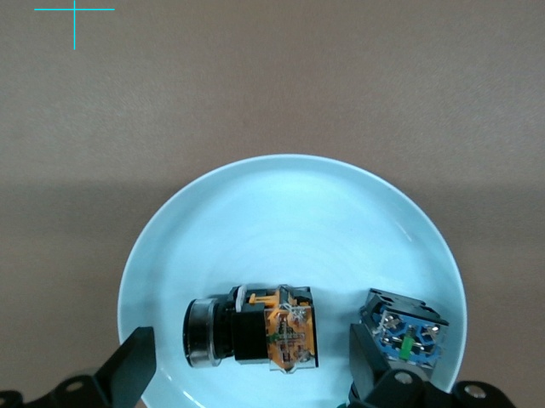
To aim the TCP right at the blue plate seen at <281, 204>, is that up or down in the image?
To be aimed dead at the blue plate seen at <281, 204>, I should move in my camera view up.
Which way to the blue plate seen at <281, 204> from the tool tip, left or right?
Aligning the TCP with the blue plate seen at <281, 204> requires a shift to the right.
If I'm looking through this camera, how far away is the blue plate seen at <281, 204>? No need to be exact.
In this image, the depth of the blue plate seen at <281, 204> is roughly 18 centimeters.
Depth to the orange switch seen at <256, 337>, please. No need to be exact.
The range from the camera to the orange switch seen at <256, 337> is 16 centimeters.
